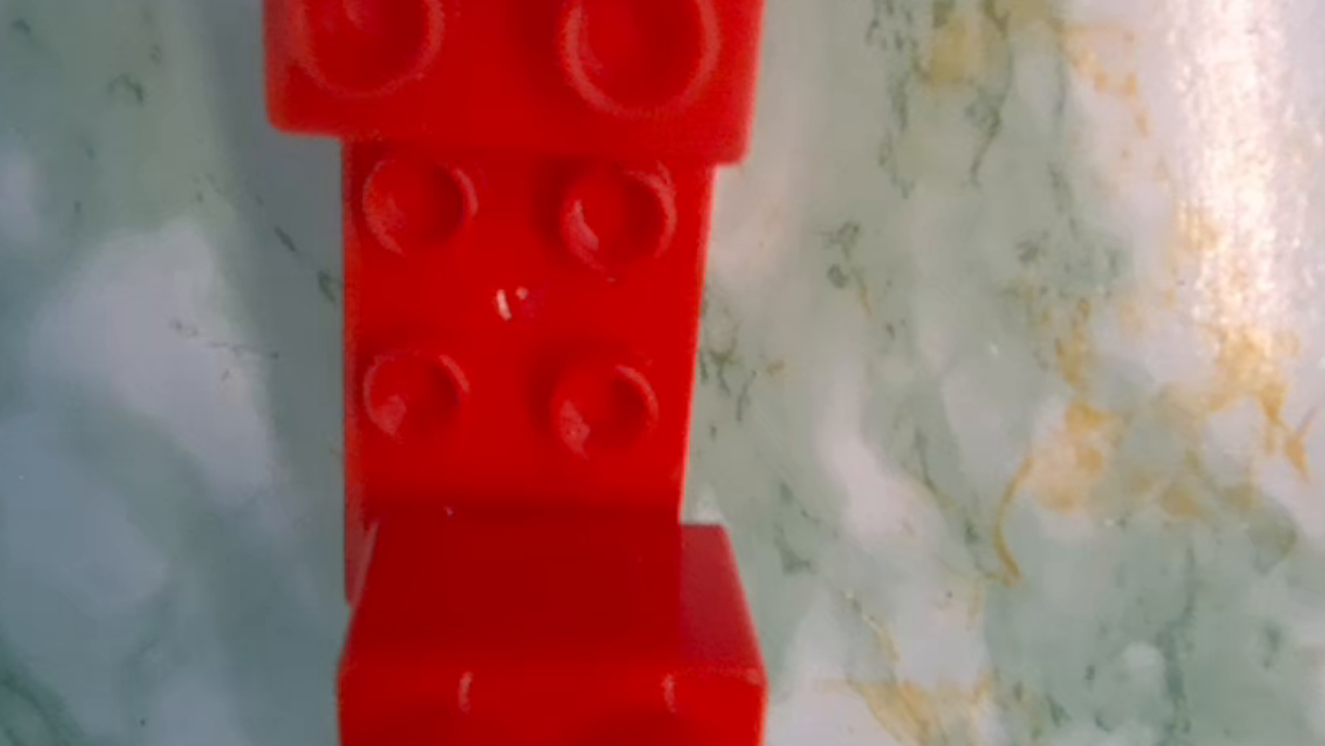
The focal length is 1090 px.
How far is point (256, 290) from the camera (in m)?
0.137
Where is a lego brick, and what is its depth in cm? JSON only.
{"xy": [552, 669], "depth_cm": 7.4}
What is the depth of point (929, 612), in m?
0.145
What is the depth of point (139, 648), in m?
0.156
